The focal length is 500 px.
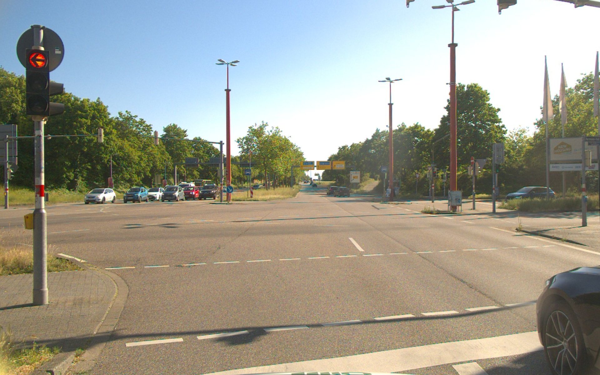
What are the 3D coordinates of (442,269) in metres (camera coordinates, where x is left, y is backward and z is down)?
(-2.66, -9.78, 1.57)

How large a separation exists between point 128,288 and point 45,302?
1.39 meters

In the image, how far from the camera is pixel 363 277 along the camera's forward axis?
28.9 ft

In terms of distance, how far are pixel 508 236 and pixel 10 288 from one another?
45.2 feet

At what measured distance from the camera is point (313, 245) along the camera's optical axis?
43.6 feet

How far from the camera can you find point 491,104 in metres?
68.6

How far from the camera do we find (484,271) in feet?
31.2

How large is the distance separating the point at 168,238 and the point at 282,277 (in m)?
7.01

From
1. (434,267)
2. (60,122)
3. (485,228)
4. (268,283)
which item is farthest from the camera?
(60,122)

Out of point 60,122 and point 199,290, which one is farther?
point 60,122

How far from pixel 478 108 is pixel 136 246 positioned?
195ft

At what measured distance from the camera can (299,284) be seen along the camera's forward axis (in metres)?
8.16

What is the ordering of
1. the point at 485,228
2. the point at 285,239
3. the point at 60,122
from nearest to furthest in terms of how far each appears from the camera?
the point at 285,239, the point at 485,228, the point at 60,122

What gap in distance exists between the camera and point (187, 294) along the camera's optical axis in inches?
294

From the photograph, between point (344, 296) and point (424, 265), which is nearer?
point (344, 296)

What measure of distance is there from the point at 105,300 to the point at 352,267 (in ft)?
15.3

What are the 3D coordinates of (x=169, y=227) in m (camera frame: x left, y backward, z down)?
(4.90, -18.28, 1.51)

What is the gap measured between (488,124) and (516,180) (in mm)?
9312

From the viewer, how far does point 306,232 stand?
657 inches

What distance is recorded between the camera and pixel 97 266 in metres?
10.1

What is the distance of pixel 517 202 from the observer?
34.1 m

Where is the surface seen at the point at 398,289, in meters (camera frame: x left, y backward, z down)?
(-1.45, -7.79, 1.54)
